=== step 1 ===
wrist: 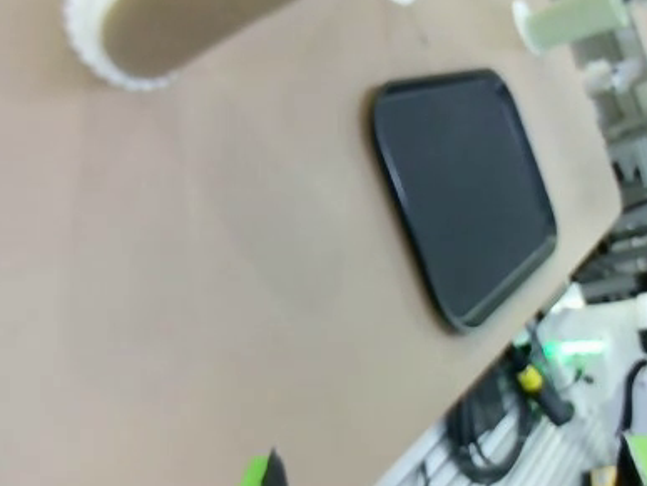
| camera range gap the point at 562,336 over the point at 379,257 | 460 mm |
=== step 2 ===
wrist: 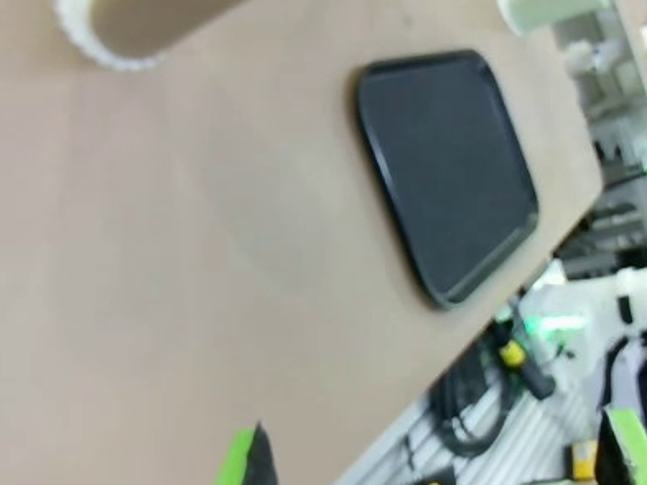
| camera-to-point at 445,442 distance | 795 mm |
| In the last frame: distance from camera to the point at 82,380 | 337 mm |
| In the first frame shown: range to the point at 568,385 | 1002 mm |
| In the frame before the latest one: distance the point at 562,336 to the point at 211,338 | 816 mm |
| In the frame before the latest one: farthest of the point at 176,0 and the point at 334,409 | The point at 334,409 |
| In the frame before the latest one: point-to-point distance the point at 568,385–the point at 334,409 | 687 mm |
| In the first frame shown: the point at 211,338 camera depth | 425 mm |
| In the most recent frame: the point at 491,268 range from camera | 678 mm |
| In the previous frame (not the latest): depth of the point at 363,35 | 672 mm |
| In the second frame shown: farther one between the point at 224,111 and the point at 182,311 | The point at 224,111 |
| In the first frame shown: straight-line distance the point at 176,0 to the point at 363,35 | 393 mm |
